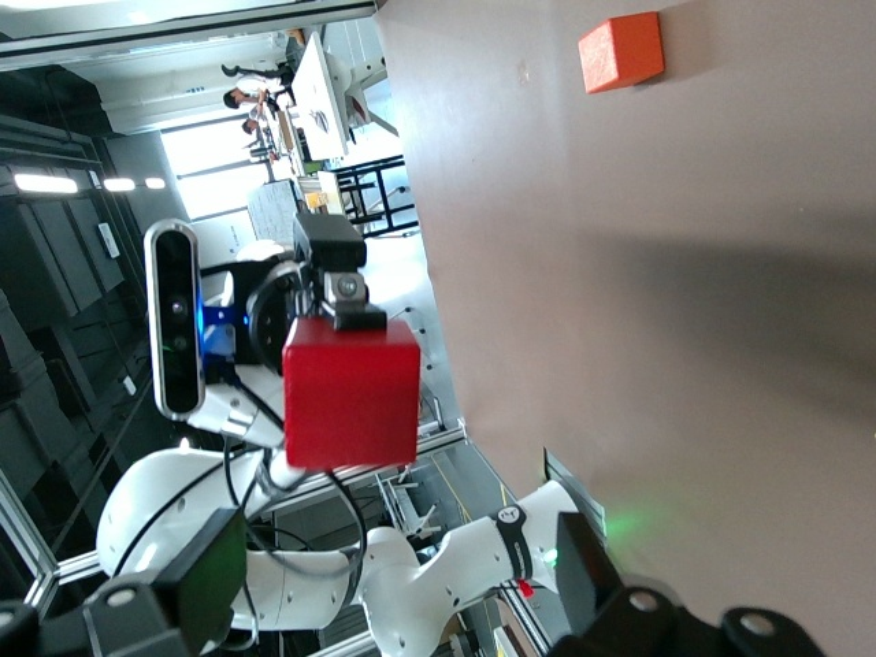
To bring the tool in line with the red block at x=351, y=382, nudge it left.
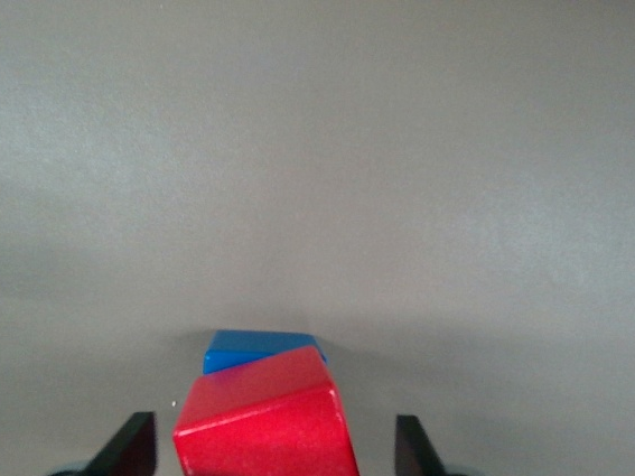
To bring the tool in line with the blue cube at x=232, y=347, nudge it left.
